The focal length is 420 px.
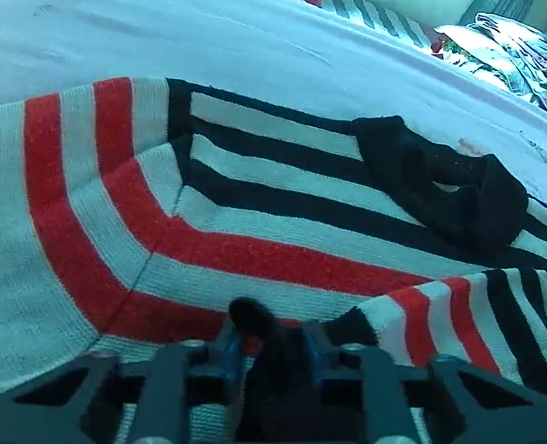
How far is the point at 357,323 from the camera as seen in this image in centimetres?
17.0

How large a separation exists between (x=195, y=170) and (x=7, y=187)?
95mm

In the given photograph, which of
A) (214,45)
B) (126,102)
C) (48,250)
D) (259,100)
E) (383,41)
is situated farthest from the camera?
(383,41)

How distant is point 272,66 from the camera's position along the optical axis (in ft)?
1.034

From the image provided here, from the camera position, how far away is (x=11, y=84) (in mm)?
214

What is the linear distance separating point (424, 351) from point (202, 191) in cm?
13.2

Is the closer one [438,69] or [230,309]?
[230,309]

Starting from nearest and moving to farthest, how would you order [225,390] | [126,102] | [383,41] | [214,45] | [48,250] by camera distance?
[225,390]
[48,250]
[126,102]
[214,45]
[383,41]

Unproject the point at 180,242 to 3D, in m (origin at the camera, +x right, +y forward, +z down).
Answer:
(-0.041, 0.178, 0.009)

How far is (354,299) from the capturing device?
0.626 feet

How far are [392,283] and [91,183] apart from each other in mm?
156

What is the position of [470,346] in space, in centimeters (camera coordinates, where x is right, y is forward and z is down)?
(10.1, 18.9, 6.4)

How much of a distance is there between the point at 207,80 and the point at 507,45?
4.067ft

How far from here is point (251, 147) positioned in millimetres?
236

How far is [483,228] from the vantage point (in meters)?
0.261

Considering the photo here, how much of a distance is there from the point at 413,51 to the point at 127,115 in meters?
0.375

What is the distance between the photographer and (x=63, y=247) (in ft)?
0.506

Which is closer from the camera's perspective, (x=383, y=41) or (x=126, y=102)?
(x=126, y=102)

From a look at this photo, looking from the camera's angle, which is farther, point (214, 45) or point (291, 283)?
point (214, 45)

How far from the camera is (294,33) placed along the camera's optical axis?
1.221 feet

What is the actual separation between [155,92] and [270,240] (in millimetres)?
111

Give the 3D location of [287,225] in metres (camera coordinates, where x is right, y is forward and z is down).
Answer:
(0.007, 0.206, 0.002)

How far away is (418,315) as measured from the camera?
7.12 inches
